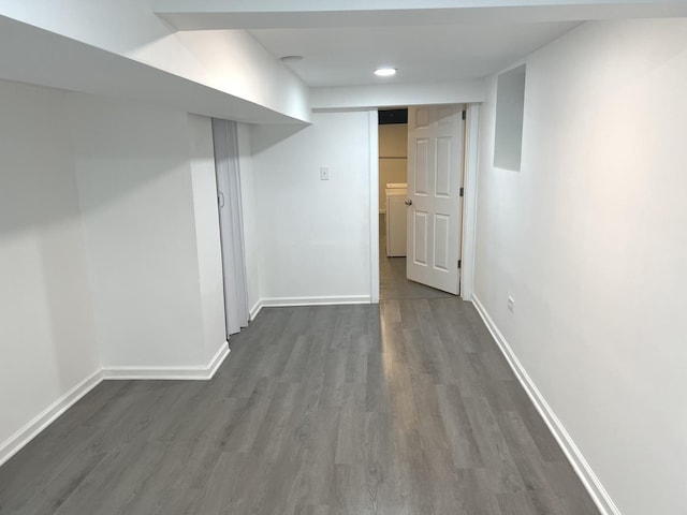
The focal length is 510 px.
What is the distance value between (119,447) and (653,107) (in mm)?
2917

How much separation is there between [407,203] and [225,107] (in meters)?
3.46

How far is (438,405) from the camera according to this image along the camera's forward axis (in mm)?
3105

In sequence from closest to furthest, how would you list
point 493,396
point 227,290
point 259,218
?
1. point 493,396
2. point 227,290
3. point 259,218

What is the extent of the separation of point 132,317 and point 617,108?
3.04 m

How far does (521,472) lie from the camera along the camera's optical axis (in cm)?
245

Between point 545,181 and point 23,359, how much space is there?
3.08 meters

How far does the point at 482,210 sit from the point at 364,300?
1448 mm

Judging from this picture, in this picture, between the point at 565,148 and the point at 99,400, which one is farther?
the point at 99,400

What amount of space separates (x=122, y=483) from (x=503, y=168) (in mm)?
3265

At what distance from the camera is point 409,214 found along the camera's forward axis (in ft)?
19.1

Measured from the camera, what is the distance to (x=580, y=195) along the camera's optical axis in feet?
8.07

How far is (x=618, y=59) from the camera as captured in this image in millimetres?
2072

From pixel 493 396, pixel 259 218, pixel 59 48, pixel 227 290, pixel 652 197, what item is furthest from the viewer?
pixel 259 218

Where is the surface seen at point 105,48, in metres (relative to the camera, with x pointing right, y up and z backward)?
(-0.54, 0.47, -1.16)

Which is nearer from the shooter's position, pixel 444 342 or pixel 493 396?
pixel 493 396

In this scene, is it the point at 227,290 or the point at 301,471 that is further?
the point at 227,290

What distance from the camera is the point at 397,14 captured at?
4.66ft

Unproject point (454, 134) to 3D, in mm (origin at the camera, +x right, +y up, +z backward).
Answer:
(1076, 1190, -4938)

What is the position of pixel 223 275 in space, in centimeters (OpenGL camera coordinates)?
(-93, -14, -398)

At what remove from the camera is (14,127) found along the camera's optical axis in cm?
267

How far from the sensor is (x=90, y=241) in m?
3.30

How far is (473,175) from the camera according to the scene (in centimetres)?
486
